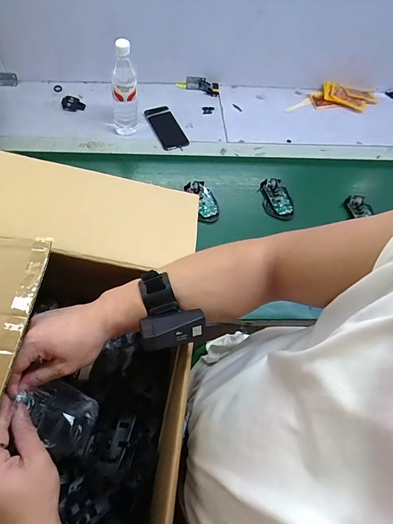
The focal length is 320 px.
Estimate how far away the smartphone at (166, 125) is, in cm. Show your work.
Opposite edges: (156, 107), (180, 148)
True size parallel to the image plane ≈ 13.2 cm
Size in the image = √((180 − 156)² + (148 − 107)²) = 48 px
Depth = focal length × true size / size in the image = 320 × 13.2 / 48 = 88.0 cm
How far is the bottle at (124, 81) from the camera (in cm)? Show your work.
Opposite edges: (124, 38), (124, 136)
True size parallel to the image plane ≈ 23.9 cm
Size in the image = 136 − 38 = 98 px
Depth = focal length × true size / size in the image = 320 × 23.9 / 98 = 78.0 cm
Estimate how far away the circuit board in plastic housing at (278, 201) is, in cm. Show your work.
Opposite edges: (269, 178), (284, 220)
True size parallel to the image plane ≈ 11.1 cm
Size in the image = √((284 − 269)² + (220 − 178)²) = 45 px
Depth = focal length × true size / size in the image = 320 × 11.1 / 45 = 78.9 cm
